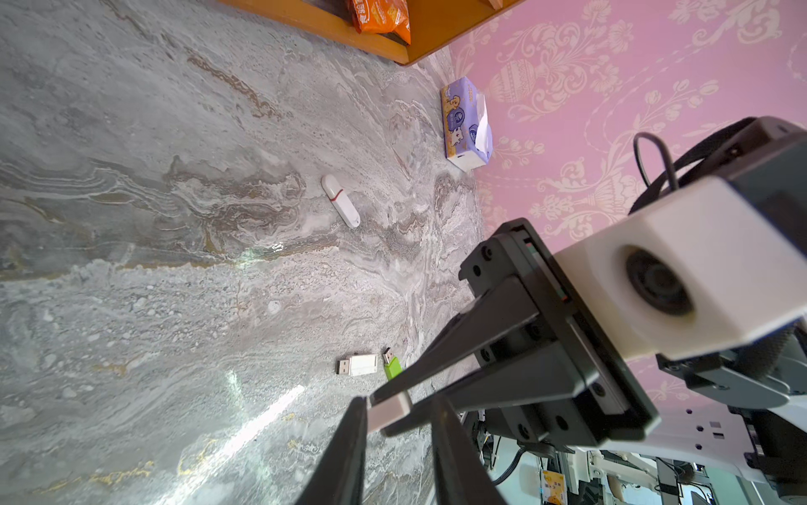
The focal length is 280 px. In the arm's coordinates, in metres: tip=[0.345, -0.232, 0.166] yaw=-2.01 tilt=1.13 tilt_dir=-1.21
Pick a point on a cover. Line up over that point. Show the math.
Cover: pixel (389, 408)
Going straight down, the gripper lands at: (201, 368)
Offset right in the image ≈ 0.011 m
Offset up in the image ≈ -0.005 m
Image right, in the arm's axes = (cos(yaw), sin(yaw)) = (cos(-2.01), sin(-2.01)) = (-0.425, -0.905)
Image up, in the arm's axes = (-sin(yaw), cos(yaw)) = (0.905, -0.425)
Move = offset right × image right + offset up × image up = 0.011 × (-0.425, -0.905) + (-0.005) × (0.905, -0.425) = (-0.009, -0.008) m
Target = tip + move = (0.345, -0.232) + (-0.009, -0.008) = (0.336, -0.240) m
Length of the move = √((-0.009)² + (-0.008)²) = 0.012 m
Lined up to begin with (within 0.02 m)? 0.012 < 0.02, so yes
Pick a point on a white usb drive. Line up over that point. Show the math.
White usb drive: pixel (358, 365)
Going straight down, the gripper lands at: (201, 368)
Offset right in the image ≈ 0.138 m
Offset up in the image ≈ -0.014 m
Image right, in the arm's axes = (cos(yaw), sin(yaw)) = (cos(-2.01), sin(-2.01)) = (-0.425, -0.905)
Image up, in the arm's axes = (-sin(yaw), cos(yaw)) = (0.905, -0.425)
Move = offset right × image right + offset up × image up = 0.138 × (-0.425, -0.905) + (-0.014) × (0.905, -0.425) = (-0.071, -0.119) m
Target = tip + move = (0.345, -0.232) + (-0.071, -0.119) = (0.274, -0.351) m
Length of the move = √((-0.071)² + (-0.119)²) = 0.139 m
Lined up to begin with (within 0.02 m)? 0.139 ≥ 0.02, so no
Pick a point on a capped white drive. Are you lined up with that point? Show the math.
Capped white drive: pixel (341, 200)
Going straight down, the gripper lands at: (201, 368)
Offset right in the image ≈ 0.102 m
Offset up in the image ≈ 0.138 m
Image right, in the arm's axes = (cos(yaw), sin(yaw)) = (cos(-2.01), sin(-2.01)) = (-0.425, -0.905)
Image up, in the arm's axes = (-sin(yaw), cos(yaw)) = (0.905, -0.425)
Move = offset right × image right + offset up × image up = 0.102 × (-0.425, -0.905) + 0.138 × (0.905, -0.425) = (0.082, -0.151) m
Target = tip + move = (0.345, -0.232) + (0.082, -0.151) = (0.427, -0.383) m
Length of the move = √(0.082² + (-0.151)²) = 0.172 m
Lined up (within 0.02 m)? 0.172 ≥ 0.02, so no
